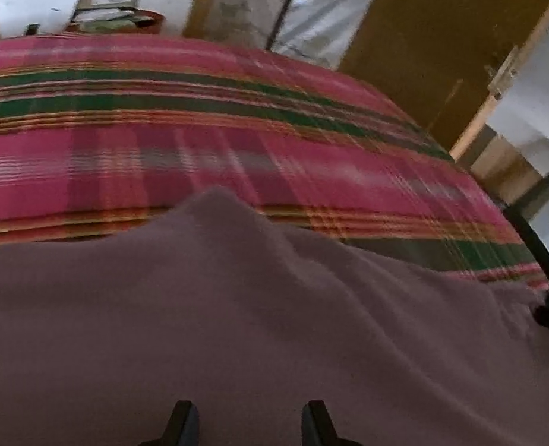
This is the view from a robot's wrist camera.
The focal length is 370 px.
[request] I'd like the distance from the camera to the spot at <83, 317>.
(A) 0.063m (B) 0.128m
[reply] (B) 0.128m
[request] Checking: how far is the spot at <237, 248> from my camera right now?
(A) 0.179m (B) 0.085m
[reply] (A) 0.179m
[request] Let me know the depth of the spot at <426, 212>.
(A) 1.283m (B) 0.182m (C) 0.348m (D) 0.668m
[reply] (C) 0.348m
